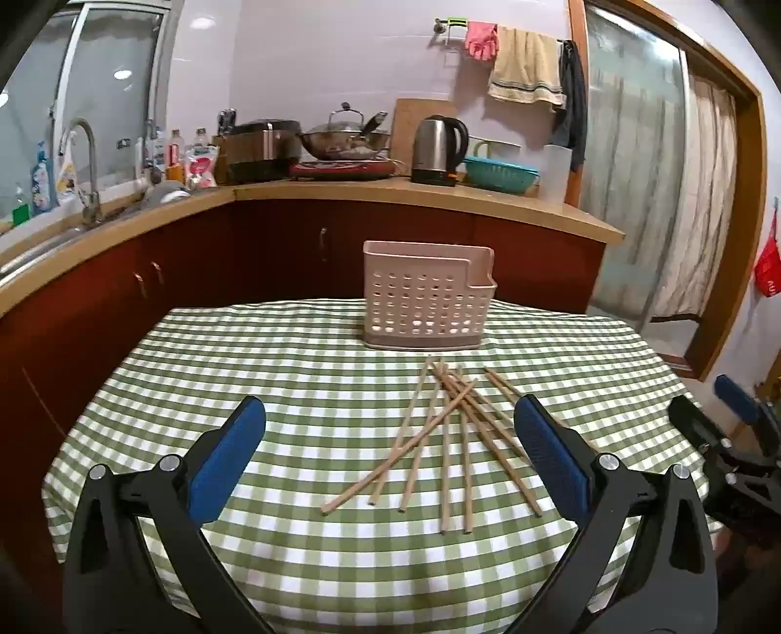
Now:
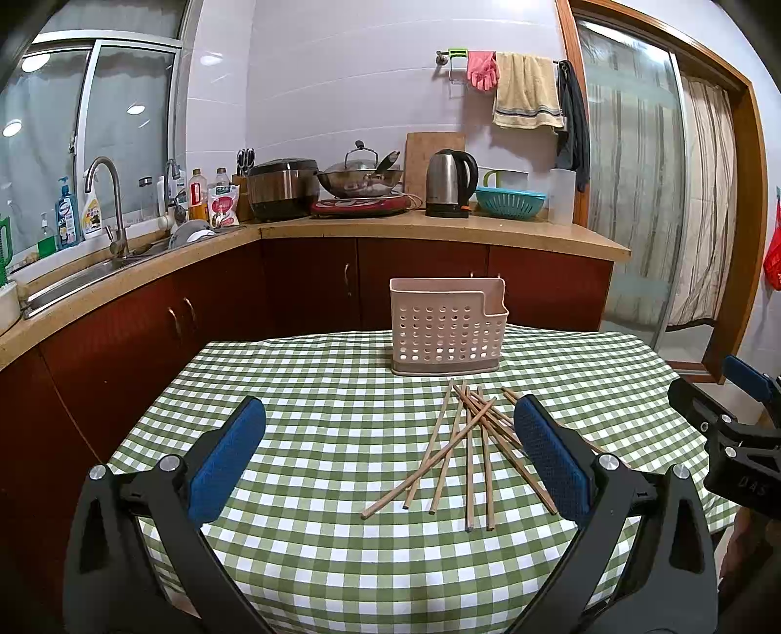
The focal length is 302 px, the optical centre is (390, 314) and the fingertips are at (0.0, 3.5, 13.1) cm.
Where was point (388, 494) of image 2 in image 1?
[353, 486]
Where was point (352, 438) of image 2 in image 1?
[315, 418]
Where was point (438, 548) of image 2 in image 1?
[407, 552]
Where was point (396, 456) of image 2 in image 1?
[363, 442]
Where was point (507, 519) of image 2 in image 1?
[487, 521]
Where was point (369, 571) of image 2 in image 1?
[329, 577]
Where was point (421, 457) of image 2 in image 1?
[391, 443]
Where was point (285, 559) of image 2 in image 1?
[237, 558]
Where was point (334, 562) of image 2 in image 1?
[290, 563]
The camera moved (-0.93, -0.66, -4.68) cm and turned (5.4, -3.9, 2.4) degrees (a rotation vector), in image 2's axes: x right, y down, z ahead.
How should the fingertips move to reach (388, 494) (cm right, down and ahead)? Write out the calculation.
In image 1: (353, 486)
Lens distortion: too large to triangulate
Depth ≈ 27.5 cm
Right of the camera ≈ -0.2 cm
Down from the camera ≈ 18.8 cm
From the fingertips = (right, down, depth) - fingertips = (-0.2, 18.8, 27.5) - (0.0, 3.5, 13.1) = (-0.2, 15.3, 14.4) cm
If I closed now, would that point be between the fingertips? no
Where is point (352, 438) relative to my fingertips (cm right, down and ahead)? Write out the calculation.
In image 1: (315, 418)
Lens distortion: too large to triangulate
Depth ≈ 35.7 cm
Right of the camera ≈ -4.8 cm
Down from the camera ≈ 15.6 cm
From the fingertips = (right, down, depth) - fingertips = (-4.8, 15.6, 35.7) - (0.0, 3.5, 13.1) = (-4.8, 12.1, 22.6) cm
If I closed now, would that point be between the fingertips? no
